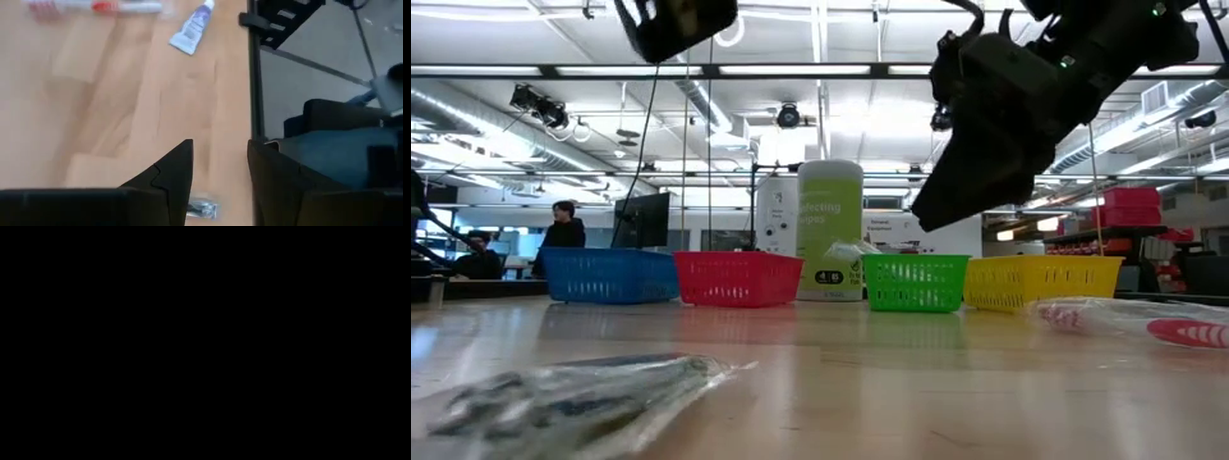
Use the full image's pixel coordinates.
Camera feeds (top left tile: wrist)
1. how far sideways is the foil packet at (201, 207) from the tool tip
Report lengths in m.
0.012 m left
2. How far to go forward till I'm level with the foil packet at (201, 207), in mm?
around 65 mm
